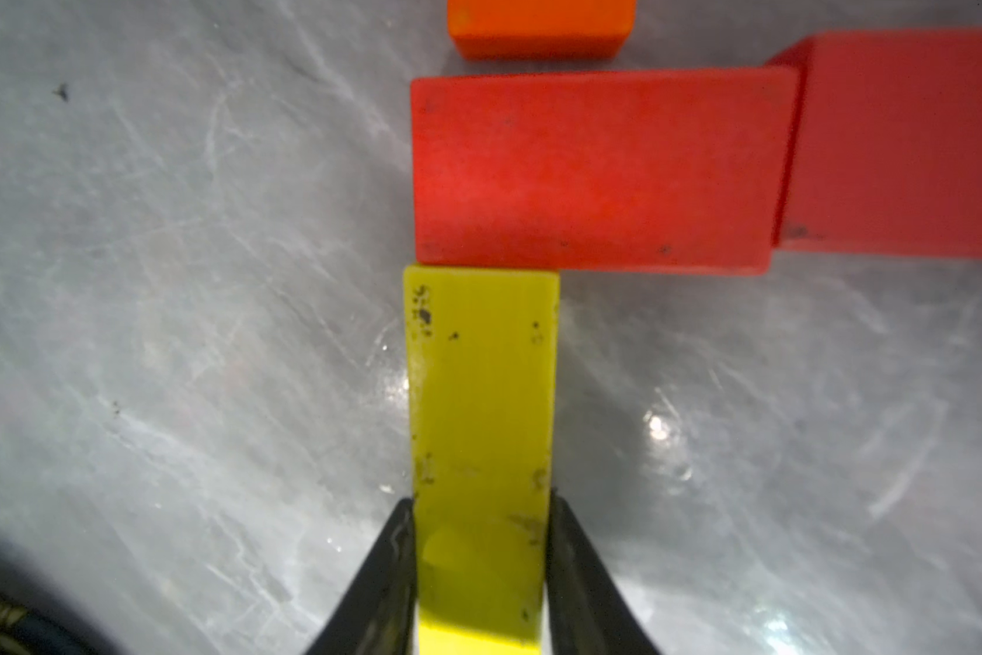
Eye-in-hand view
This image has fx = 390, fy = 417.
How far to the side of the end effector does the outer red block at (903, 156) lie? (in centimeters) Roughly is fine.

It's 6 centimeters right.

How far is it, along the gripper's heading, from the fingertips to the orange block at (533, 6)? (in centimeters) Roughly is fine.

Close to 1 centimeter.

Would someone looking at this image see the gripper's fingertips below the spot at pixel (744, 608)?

No.

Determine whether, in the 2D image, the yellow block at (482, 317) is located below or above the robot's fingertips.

In the 2D image, the yellow block at (482, 317) is above the robot's fingertips.

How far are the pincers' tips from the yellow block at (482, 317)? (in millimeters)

Around 53 millimeters, I'd say.

